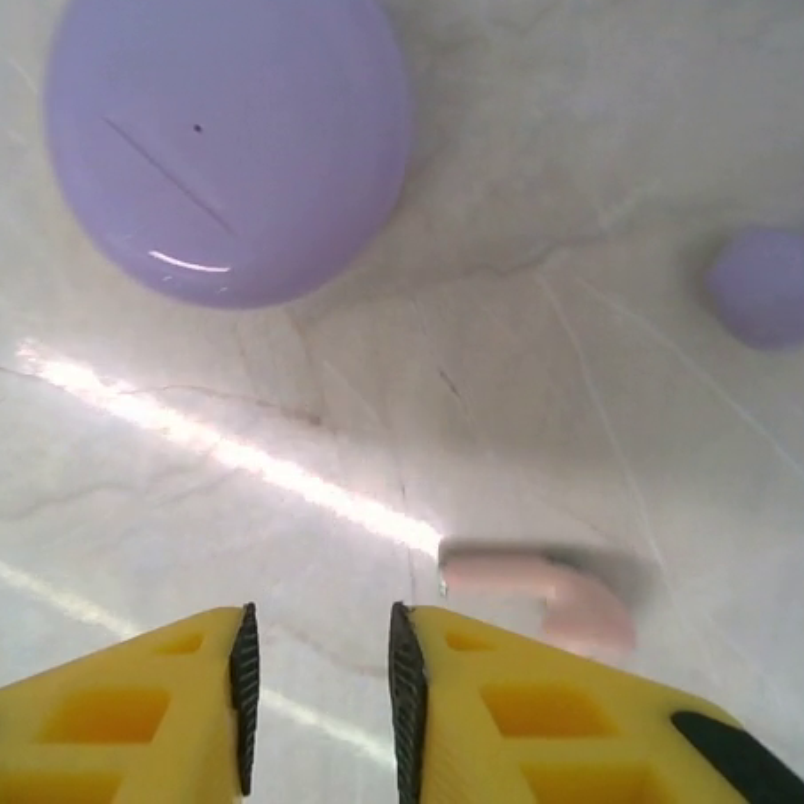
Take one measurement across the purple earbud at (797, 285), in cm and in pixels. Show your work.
Real size ≈ 1.4 cm
Opposite edges: (795, 234), (801, 342)
Apparent size = √((801 − 795)² + (342 − 234)²) = 108 px
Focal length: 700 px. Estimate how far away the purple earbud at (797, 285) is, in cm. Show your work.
Distance = focal length × real size / apparent size = 700 × 1.4 / 108 = 9.1 cm
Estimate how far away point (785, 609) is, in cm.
11.4
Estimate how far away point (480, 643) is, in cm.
7.7
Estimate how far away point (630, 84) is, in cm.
9.2
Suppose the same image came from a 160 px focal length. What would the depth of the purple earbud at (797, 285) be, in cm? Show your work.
Distance = focal length × real size / apparent size = 160 × 1.4 / 108 = 2.1 cm
